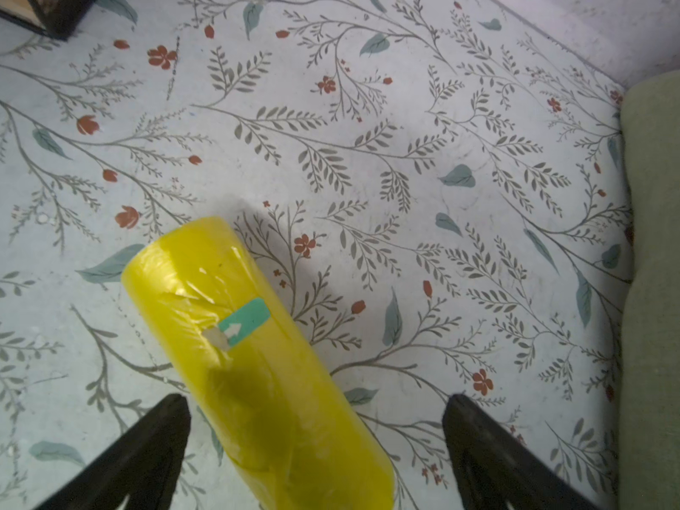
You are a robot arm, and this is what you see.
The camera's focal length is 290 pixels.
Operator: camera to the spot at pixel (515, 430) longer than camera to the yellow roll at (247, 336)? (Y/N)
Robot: Y
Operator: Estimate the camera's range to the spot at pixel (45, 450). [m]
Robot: 0.114
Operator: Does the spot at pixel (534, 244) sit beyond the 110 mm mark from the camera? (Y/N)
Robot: Y
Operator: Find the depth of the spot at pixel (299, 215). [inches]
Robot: 7.0
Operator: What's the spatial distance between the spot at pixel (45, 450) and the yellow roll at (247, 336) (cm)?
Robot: 10.3
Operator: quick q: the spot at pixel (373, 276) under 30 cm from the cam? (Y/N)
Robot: Y
